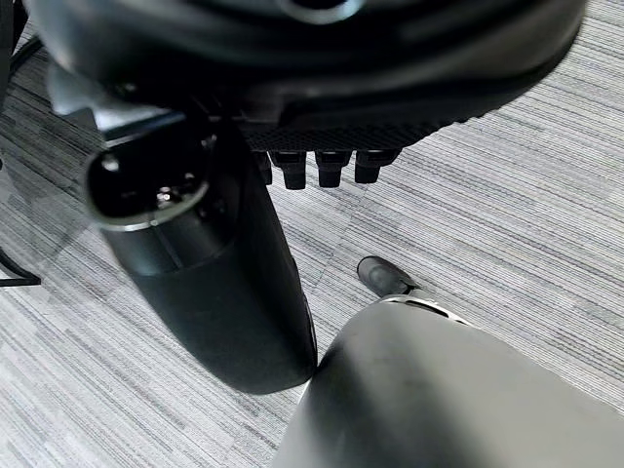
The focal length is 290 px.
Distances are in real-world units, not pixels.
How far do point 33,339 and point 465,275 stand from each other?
107.8 cm

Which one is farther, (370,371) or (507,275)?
(507,275)

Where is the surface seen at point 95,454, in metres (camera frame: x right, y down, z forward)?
(-0.517, 0.507, 0.699)

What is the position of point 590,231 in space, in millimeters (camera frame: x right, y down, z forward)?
(495, -21, 521)

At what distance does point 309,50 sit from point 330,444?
0.291ft

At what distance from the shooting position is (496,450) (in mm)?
80

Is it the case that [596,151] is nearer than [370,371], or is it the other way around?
[370,371]

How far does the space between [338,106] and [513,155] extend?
644mm

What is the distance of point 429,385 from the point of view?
9.7cm

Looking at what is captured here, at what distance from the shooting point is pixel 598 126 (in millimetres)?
532

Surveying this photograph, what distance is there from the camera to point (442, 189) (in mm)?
580

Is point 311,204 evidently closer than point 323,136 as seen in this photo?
No

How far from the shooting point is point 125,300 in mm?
717

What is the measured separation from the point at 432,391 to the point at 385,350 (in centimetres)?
2.3

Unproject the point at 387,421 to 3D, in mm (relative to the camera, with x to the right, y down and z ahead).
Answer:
(21, 49, 81)

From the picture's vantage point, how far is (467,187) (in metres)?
0.571

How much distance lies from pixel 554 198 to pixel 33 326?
1254 mm

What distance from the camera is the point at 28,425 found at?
29.99 inches

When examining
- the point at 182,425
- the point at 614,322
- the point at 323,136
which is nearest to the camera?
the point at 323,136

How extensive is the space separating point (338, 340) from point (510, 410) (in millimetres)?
68

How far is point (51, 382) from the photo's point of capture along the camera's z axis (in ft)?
2.469

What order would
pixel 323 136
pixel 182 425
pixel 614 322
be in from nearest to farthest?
pixel 323 136, pixel 614 322, pixel 182 425

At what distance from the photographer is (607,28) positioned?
1.797 ft
